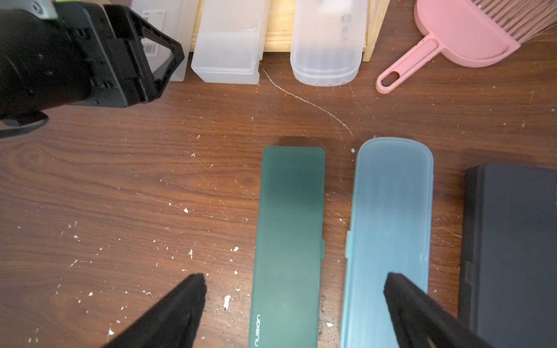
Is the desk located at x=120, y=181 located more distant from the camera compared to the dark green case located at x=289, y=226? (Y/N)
Y
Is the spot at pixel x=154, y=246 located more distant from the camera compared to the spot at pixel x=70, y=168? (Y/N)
N
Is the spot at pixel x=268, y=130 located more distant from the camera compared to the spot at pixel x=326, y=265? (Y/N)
Y
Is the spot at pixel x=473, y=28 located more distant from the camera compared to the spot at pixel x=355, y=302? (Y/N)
Y
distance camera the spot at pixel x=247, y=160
In camera coordinates, the spot at pixel x=247, y=160 has a depth of 0.255 metres.
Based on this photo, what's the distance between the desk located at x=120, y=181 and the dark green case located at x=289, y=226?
The Euclidean distance from the desk located at x=120, y=181 to the dark green case located at x=289, y=226 measures 0.256 metres.
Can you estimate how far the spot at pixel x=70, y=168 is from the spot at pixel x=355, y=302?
distance from the spot at pixel x=355, y=302 to the spot at pixel x=70, y=168 is roughly 0.433 metres
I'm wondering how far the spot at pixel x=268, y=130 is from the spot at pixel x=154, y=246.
The Euclidean distance from the spot at pixel x=154, y=246 to the spot at pixel x=268, y=130 measures 0.208 metres.
